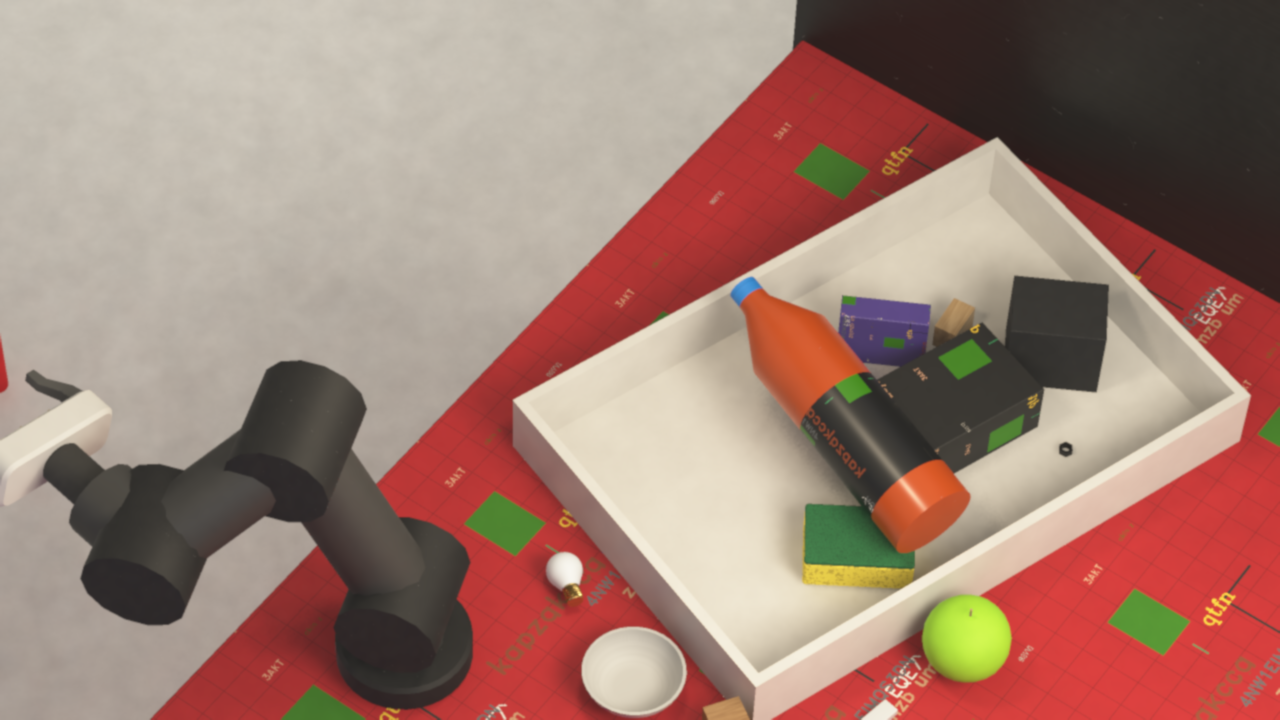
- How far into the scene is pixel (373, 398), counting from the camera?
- roughly 15.6 feet
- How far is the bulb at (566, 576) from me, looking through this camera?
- roughly 12.6 feet
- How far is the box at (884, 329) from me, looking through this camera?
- roughly 13.1 feet
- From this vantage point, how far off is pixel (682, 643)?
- roughly 12.5 feet
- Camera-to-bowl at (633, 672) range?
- roughly 12.4 feet
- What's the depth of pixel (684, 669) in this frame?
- roughly 12.4 feet
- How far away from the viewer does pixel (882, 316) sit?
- roughly 13.0 feet
